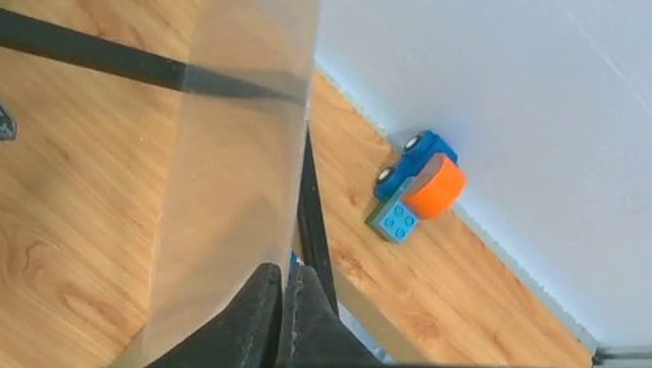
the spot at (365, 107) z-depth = 636 mm
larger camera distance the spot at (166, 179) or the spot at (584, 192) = the spot at (584, 192)
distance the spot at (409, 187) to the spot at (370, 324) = 143 mm
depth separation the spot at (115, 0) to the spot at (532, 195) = 113 mm
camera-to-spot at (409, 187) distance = 566 mm
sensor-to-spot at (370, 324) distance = 562 mm
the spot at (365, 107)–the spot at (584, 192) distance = 247 mm
